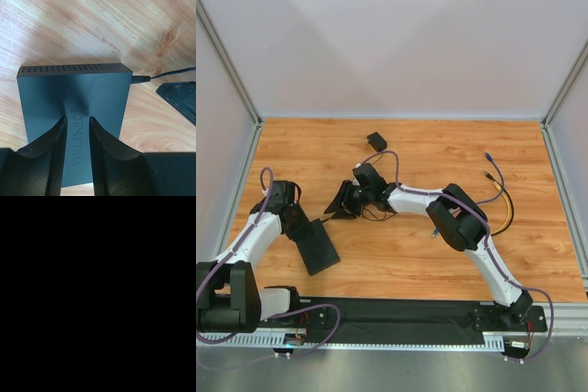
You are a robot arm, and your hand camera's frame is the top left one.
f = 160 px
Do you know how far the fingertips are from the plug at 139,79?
~7.5 cm
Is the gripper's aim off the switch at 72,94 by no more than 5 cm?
Yes
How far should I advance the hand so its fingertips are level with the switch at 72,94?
~1.3 cm
